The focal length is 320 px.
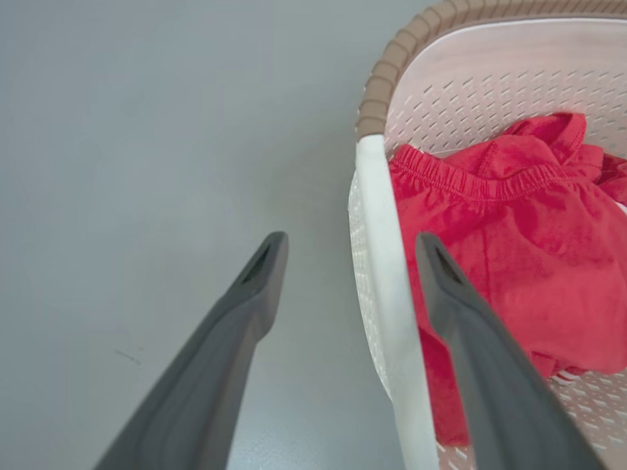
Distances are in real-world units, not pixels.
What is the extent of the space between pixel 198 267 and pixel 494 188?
0.22 m

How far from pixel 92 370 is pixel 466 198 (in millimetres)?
288

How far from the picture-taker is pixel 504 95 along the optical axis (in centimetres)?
18.1

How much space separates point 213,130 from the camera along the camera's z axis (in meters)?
0.27

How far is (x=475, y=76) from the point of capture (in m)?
0.16

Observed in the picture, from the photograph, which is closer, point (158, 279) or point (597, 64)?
point (597, 64)

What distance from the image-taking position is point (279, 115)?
271 millimetres

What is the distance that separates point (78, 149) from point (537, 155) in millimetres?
344

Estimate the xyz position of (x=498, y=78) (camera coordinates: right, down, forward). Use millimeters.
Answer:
(105, -90, 168)

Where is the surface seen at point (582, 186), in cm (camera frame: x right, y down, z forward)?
(16.3, -2.9, 17.7)

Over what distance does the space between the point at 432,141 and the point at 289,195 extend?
0.12m

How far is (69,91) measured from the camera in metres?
0.26

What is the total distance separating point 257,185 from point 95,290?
150 mm

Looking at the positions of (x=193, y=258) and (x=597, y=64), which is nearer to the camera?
(x=597, y=64)

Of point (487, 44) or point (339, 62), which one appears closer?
point (487, 44)

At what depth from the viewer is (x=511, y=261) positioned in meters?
0.16

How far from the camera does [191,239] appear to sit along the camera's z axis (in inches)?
10.60

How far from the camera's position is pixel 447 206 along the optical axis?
0.601ft

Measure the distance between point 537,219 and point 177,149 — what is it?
0.885ft

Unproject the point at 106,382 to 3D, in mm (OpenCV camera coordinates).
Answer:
(-152, 108, 242)

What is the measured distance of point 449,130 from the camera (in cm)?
19.9
